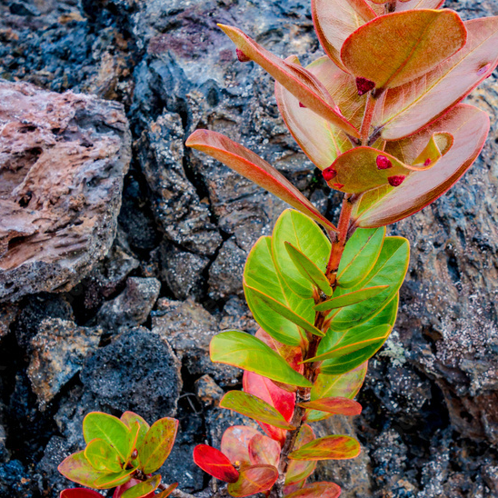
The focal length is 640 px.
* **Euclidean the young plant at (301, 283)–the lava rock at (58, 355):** 13.8 cm
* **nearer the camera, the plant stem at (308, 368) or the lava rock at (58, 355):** The plant stem
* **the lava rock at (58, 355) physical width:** 2.5 cm
